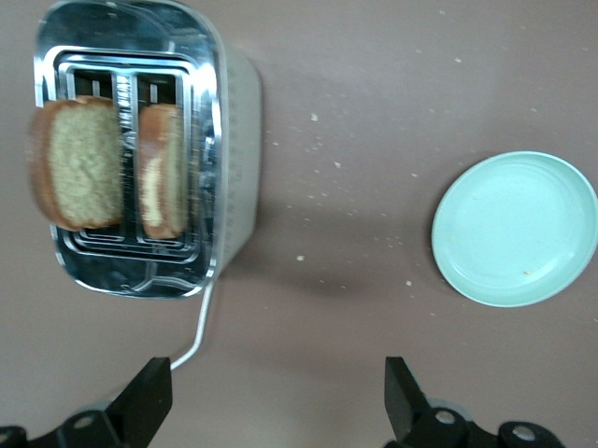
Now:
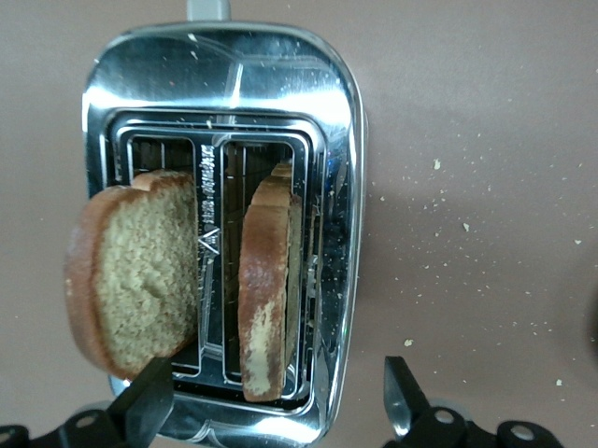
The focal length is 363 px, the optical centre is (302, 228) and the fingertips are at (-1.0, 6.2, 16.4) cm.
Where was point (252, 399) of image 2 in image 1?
[151, 230]
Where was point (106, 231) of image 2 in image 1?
[53, 121]
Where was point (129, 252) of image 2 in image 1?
[70, 140]
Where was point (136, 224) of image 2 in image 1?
[75, 123]
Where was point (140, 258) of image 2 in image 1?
[78, 147]
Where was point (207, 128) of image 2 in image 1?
[123, 64]
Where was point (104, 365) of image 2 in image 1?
[52, 211]
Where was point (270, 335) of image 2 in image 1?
[157, 179]
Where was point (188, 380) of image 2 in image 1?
[114, 244]
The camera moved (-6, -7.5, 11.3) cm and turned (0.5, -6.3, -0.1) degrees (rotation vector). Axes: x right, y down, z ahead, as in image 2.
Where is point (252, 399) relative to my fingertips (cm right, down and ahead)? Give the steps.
Match in image 1: (151, 230)
Lens distortion: small
Without the rotation = (151, 230) rotated by (-0.5, 6.3, 0.1) degrees = (196, 233)
Shift in y = 233 - 399 = -166 px
Pixels from centre = 233 - 228 = 5 px
Depth = (focal length * move down - pixels from centre * move ahead) / shift = (363 * (-7.5) - 5 * 11.3) / (-166) = (-2722.5 - 56.5) / (-166) = -2779 / (-166) = 16.7 cm
Right of the camera = (x - centre x) * depth / focal length = (252 - 302) * 16.7 / 363 = -2.3 cm
Down from the camera = (y - centre y) * depth / focal length = (399 - 228) * 16.7 / 363 = 7.9 cm
Offset = (right, down, depth) - fingertips = (-2.3, 7.9, 16.7) - (-1.0, 6.2, 16.4) = (-1.3, 1.7, 0.3) cm
Is that point where the fingertips would close? maybe
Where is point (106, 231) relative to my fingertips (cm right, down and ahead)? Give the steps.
Match in image 1: (53, 121)
Lens distortion: small
Without the rotation = (53, 121) rotated by (-0.5, 6.3, 0.1) degrees = (108, 131)
Shift in y = 131 - 231 = -100 px
Pixels from centre = 131 - 228 = -97 px
Depth = (focal length * move down - pixels from centre * move ahead) / shift = (363 * (-7.5) - (-97) * 11.3) / (-100) = (-2722.5 - (-1096.1)) / (-100) = -1626.4 / (-100) = 16.3 cm
Right of the camera = (x - centre x) * depth / focal length = (106 - 302) * 16.3 / 363 = -8.8 cm
Down from the camera = (y - centre y) * depth / focal length = (231 - 228) * 16.3 / 363 = 0.1 cm
Offset = (right, down, depth) - fingertips = (-8.8, 0.1, 16.3) - (-1.0, 6.2, 16.4) = (-7.8, -6.1, -0.1) cm
Is that point where the fingertips would close? no
